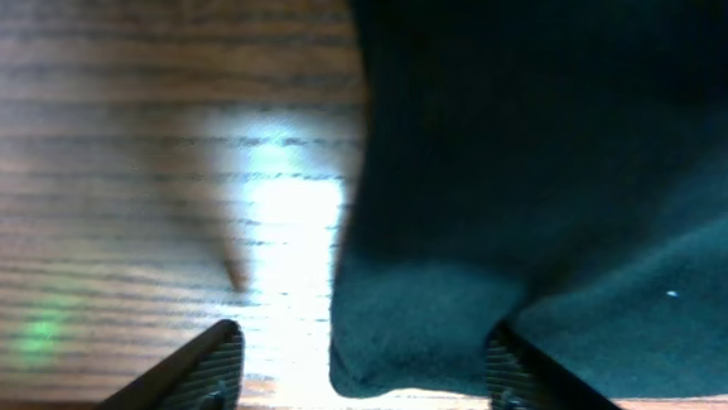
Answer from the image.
From the camera's point of view, is the spot at pixel (671, 206) more than 5 inches away? No.
From the camera's point of view, is the spot at pixel (194, 226) more than 2 inches away? Yes.
From the camera's point of view, is the spot at pixel (249, 215) more than 6 inches away? No.
